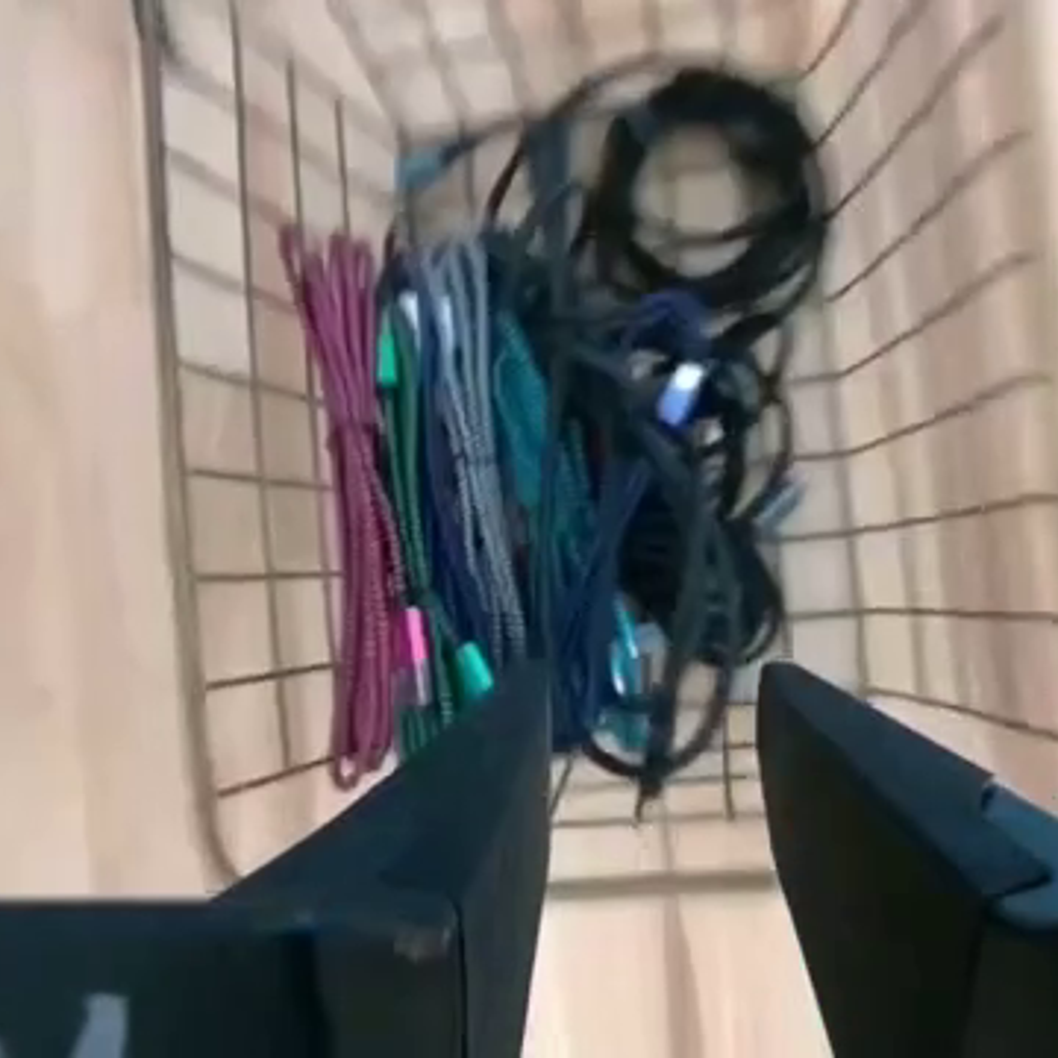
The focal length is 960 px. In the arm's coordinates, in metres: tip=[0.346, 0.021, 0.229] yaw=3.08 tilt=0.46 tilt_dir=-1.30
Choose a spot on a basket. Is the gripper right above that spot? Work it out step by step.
Basket: pixel (304, 86)
Spot straight below the gripper: (708, 638)
Offset right in the picture ~ -0.161 m
Offset up in the picture ~ 0.221 m
Picture right, in the arm's axes = (cos(yaw), sin(yaw)) = (cos(3.08), sin(3.08)) = (-0.998, 0.062)
Picture up, in the arm's axes = (-sin(yaw), cos(yaw)) = (-0.062, -0.998)
Move = offset right * picture right + offset up * picture up = -0.161 * (-0.998, 0.062) + 0.221 * (-0.062, -0.998) = (0.147, -0.231) m
Target = tip + move = (0.346, 0.021) + (0.147, -0.231) = (0.493, -0.210) m
Distance to move = sqrt(0.147**2 + (-0.231)**2) = 0.274 m
Lined up (within 0.02 m)? 0.274 >= 0.02, so no
